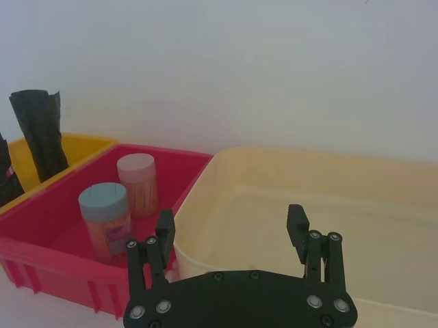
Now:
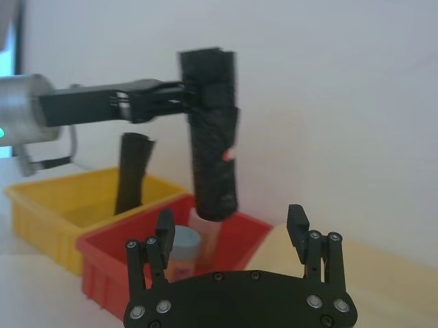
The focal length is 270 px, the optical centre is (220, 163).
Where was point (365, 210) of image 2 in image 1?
[302, 114]
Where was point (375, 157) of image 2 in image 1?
[302, 53]
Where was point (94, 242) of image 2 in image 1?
[3, 229]
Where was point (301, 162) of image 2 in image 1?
[228, 79]
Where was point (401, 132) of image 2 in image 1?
[324, 17]
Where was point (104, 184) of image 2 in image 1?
[22, 158]
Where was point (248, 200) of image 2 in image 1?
[185, 134]
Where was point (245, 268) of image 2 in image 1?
[180, 208]
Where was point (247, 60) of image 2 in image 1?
out of view
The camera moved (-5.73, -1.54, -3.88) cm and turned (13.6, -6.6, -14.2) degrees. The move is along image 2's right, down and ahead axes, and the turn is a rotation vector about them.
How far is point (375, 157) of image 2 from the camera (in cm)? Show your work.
In image 1: (302, 53)
Lens distortion: small
Corrected for the turn = (302, 53) rotated by (-13.6, 6.6, 14.2) degrees = (348, 145)
Shift in x = 348 - 375 = -27 px
Pixels from centre = 348 - 220 = 128 px
Depth = (focal length * move right - pixels from centre * move ahead) / shift = (270 * (-5.73) - 128 * (-3.88)) / (-27) = (-1547.1 - (-496.64)) / (-27) = -1050.46 / (-27) = 38.9 cm
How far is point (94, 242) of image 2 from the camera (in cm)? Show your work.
In image 1: (3, 229)
Lens distortion: small
Corrected for the turn = (3, 229) rotated by (-13.6, 6.6, 14.2) degrees = (22, 240)
Shift in x = 22 - 94 = -72 px
Pixels from centre = 22 - 220 = -198 px
Depth = (focal length * move right - pixels from centre * move ahead) / shift = (270 * (-5.73) - (-198) * (-3.88)) / (-72) = (-1547.1 - 768.24) / (-72) = -2315.34 / (-72) = 32.2 cm
